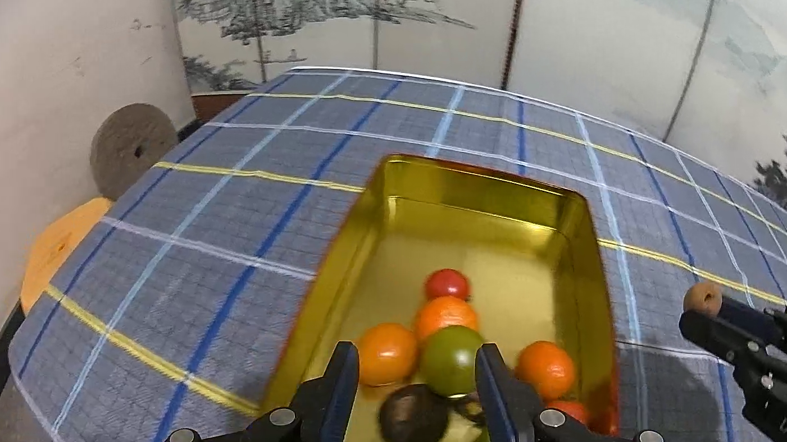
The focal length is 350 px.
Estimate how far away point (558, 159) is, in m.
0.40
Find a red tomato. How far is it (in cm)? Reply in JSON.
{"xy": [446, 282], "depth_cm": 22.2}
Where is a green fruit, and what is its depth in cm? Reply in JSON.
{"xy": [449, 351], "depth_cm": 16.1}
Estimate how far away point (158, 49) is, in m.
1.03
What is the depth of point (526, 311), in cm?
24.4
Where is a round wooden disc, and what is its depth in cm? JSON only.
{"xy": [137, 136], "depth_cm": 106.9}
